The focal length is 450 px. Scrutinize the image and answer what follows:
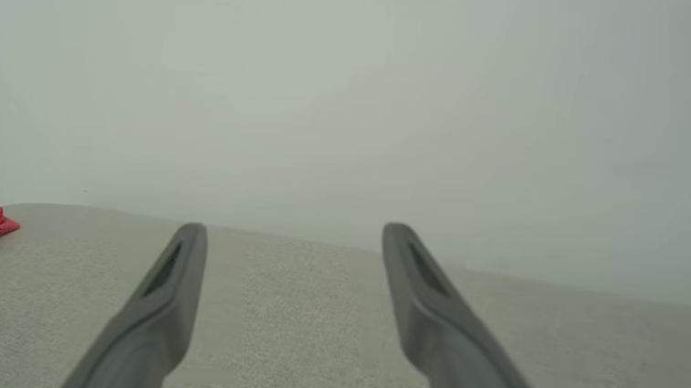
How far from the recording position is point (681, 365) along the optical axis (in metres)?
0.325

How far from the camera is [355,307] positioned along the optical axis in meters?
0.366

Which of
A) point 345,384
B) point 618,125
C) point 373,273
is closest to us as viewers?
point 345,384

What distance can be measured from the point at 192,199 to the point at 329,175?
26.3 cm

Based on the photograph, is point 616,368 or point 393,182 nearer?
point 616,368

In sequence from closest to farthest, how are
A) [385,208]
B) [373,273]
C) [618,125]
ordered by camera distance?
[373,273], [618,125], [385,208]

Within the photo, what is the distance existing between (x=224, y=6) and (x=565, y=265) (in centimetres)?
59.0

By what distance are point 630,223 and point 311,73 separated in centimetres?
44.7

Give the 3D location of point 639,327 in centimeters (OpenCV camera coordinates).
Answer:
(23.2, 10.6, 36.9)

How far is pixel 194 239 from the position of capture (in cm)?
9.7

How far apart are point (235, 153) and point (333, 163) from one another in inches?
6.50

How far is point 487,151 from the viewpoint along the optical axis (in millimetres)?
594

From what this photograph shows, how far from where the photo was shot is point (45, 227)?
511mm

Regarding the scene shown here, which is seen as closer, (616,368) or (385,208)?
(616,368)

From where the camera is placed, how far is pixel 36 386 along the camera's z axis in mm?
266

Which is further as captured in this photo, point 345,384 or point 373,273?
point 373,273

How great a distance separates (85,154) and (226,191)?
317 mm

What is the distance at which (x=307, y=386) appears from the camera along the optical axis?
281mm

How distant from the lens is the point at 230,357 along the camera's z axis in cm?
30.1

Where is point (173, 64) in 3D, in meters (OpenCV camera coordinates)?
(-0.273, -0.206, 0.681)

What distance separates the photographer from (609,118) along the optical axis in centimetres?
54.6

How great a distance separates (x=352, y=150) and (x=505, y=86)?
0.209 meters

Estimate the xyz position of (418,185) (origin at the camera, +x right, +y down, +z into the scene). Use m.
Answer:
(0.100, -0.011, 0.634)
